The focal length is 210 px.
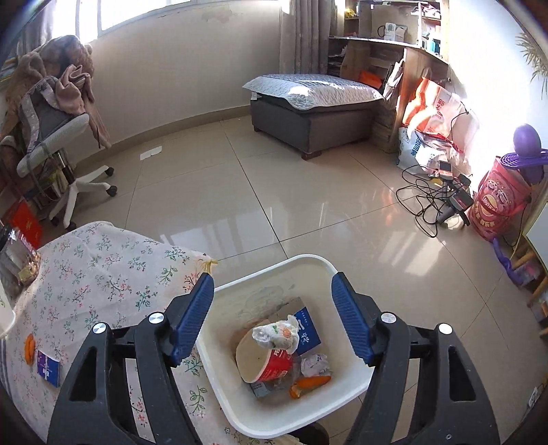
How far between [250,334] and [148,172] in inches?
42.56

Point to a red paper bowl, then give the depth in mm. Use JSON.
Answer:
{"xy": [271, 363], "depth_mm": 327}

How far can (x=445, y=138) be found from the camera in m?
0.744

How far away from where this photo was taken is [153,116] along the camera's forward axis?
1.316 meters

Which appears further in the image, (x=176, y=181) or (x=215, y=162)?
(x=215, y=162)

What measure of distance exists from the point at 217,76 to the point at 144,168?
35.04 inches

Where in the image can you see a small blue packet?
(48,367)

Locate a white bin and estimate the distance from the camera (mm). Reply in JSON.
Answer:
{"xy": [301, 264], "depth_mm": 320}

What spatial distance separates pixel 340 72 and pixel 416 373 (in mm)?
1729

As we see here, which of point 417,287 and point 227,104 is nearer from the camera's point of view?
point 417,287

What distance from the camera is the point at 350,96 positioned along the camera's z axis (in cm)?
85.6

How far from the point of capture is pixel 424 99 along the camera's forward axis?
755 millimetres

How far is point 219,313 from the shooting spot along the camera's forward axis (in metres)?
0.307

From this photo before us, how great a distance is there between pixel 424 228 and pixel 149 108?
190.8 centimetres

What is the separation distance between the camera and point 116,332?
64 mm

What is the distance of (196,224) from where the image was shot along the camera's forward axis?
2.451ft

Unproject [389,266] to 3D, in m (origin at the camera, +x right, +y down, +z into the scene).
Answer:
(0.366, 0.134, 0.590)

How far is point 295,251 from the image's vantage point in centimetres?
65.1

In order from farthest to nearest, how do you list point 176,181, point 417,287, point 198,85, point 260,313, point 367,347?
point 198,85, point 176,181, point 417,287, point 260,313, point 367,347

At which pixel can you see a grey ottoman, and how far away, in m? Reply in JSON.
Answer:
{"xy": [308, 102], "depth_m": 0.775}

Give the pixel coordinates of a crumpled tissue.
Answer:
(277, 334)

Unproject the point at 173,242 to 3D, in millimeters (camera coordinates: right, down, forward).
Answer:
(-356, 67, 689)
